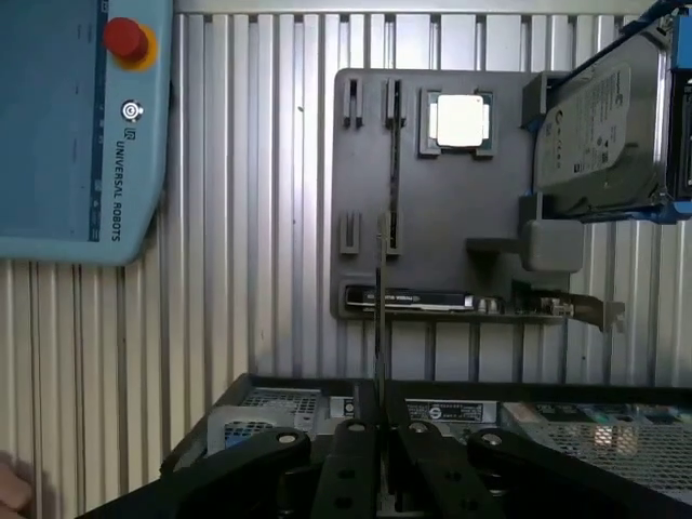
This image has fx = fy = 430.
Give the depth of the hard drive at (606, 130) relative to the camera. Measure in centimetres.
26.1
What distance separates the blue teach pendant at (75, 130) from the fixture at (433, 196) (centimetres)?
29.8
Is the spot at (202, 68) more than 54 cm from where the picture was taken?
no
At what distance from the camera does the spot at (465, 474) appear (centimetres)?
8.4
